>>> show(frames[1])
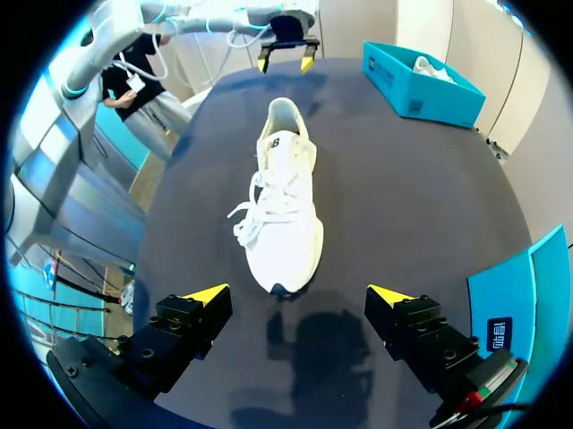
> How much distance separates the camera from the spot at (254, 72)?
~63.8 centimeters.
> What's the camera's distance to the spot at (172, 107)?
~89.0 centimeters.
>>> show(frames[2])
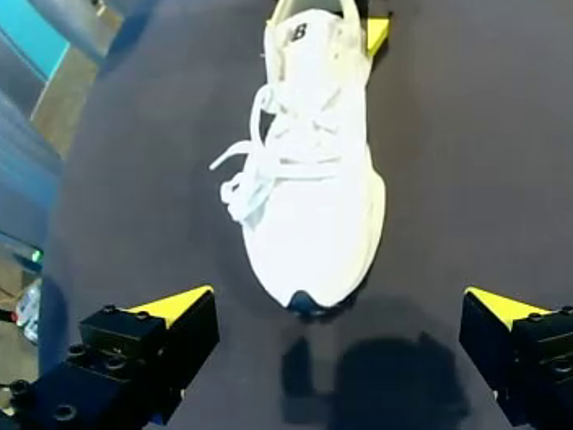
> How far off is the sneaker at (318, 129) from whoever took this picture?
~21.5 centimeters.
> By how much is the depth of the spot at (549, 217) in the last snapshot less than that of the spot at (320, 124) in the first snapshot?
17.0 centimeters.
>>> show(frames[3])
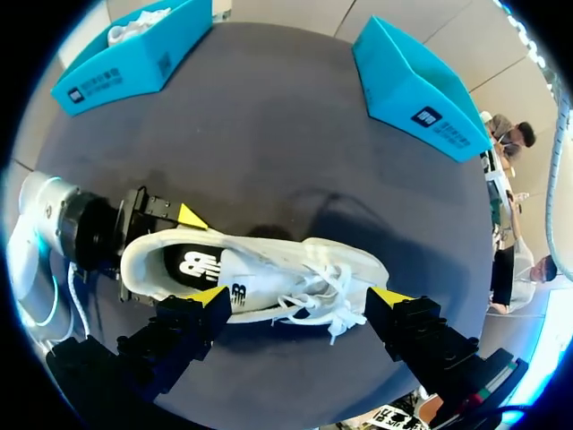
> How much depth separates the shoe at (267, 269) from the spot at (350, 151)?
~15.7 centimeters.
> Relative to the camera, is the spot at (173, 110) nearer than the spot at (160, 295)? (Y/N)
N.
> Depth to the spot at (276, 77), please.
~27.6 centimeters.
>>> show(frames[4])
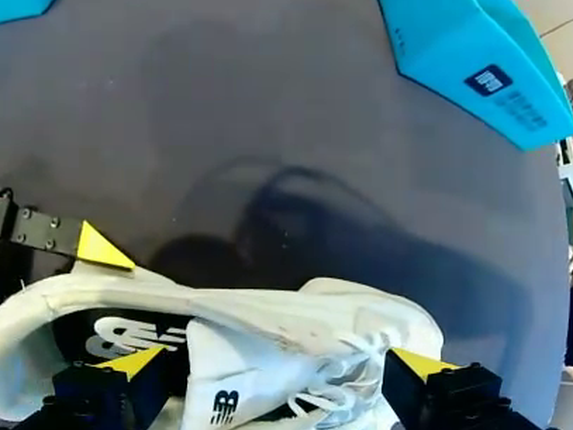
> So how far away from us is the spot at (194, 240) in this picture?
~19.7 centimeters.
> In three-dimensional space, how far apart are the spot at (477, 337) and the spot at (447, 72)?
~32.8 centimeters.
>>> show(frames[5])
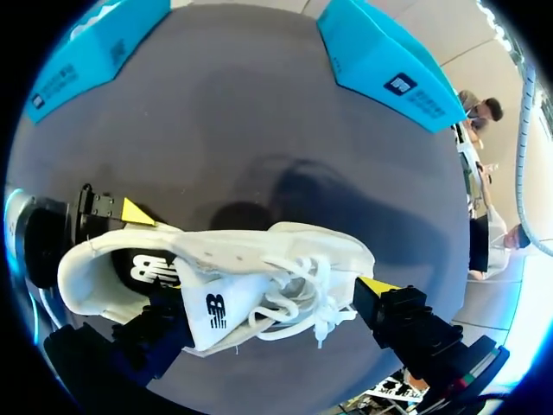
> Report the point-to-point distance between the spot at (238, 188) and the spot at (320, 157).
~11.3 centimeters.
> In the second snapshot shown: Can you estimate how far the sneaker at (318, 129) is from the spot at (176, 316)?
~15.5 centimeters.
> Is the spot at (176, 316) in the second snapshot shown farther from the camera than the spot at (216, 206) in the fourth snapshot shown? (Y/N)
N.
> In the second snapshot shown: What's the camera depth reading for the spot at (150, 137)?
~36.1 centimeters.
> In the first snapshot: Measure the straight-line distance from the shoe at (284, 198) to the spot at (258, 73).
~73.9 centimeters.
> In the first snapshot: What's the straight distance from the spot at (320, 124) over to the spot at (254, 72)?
~56.0 centimeters.
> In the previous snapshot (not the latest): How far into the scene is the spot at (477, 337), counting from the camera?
~29.1 centimeters.
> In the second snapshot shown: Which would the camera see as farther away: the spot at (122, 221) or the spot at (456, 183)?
The spot at (122, 221).
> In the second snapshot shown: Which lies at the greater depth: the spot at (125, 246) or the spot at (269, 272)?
The spot at (125, 246).
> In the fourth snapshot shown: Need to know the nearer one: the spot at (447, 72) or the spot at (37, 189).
The spot at (37, 189).
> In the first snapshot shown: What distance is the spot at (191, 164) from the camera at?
~39.5 centimeters.
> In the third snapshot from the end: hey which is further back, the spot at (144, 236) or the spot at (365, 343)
The spot at (365, 343).
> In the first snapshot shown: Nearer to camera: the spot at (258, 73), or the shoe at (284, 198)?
The shoe at (284, 198).
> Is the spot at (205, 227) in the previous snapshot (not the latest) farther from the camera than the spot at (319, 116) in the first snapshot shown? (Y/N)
N.
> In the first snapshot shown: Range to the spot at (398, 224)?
~27.1 centimeters.
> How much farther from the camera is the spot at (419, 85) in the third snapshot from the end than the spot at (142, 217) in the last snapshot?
7.5 centimeters.
